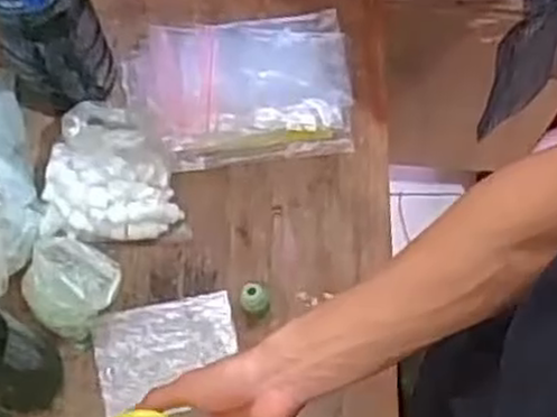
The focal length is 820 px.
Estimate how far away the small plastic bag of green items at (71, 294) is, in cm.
70.2
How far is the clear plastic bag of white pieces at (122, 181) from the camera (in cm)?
72.0
